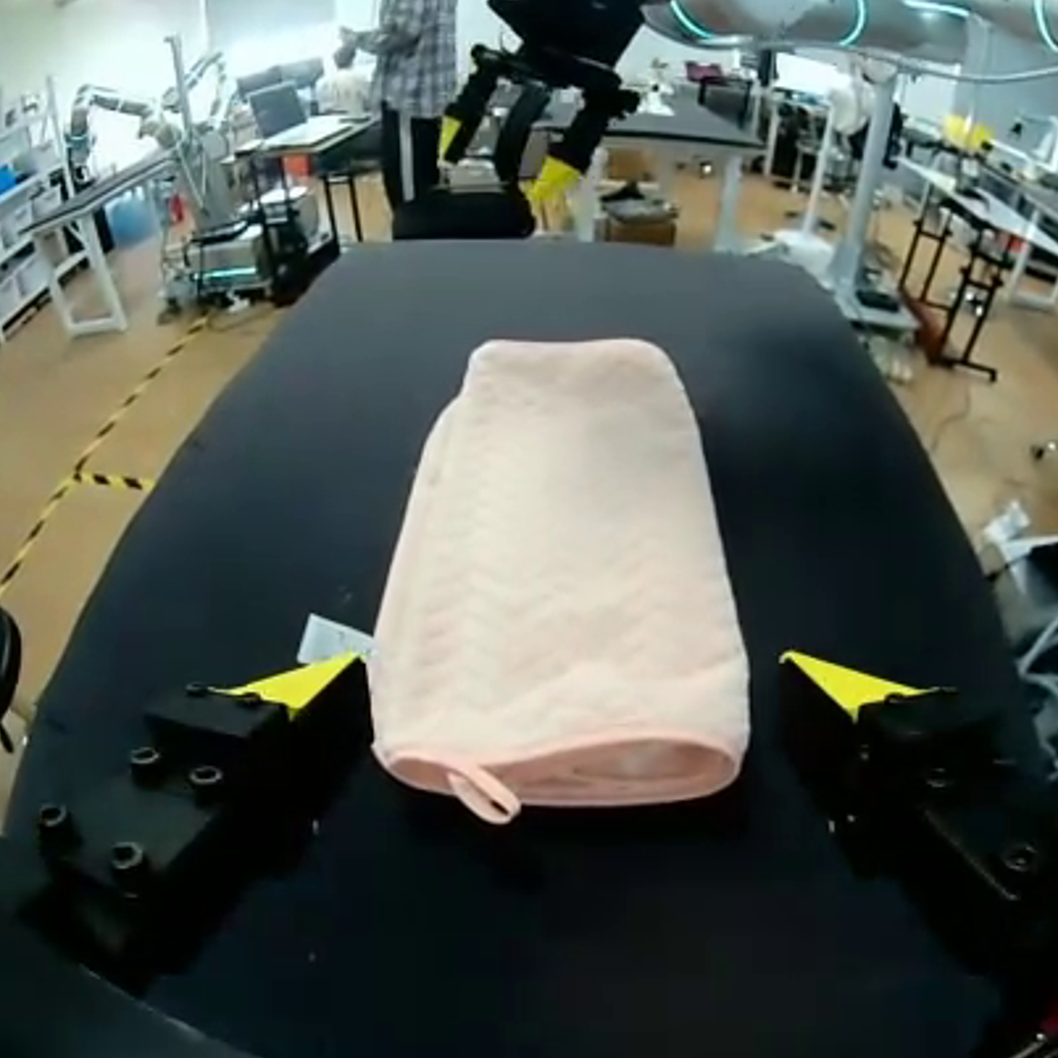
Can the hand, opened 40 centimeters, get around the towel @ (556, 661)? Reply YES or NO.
YES
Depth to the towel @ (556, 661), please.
The camera is 10.4 inches from the towel @ (556, 661).
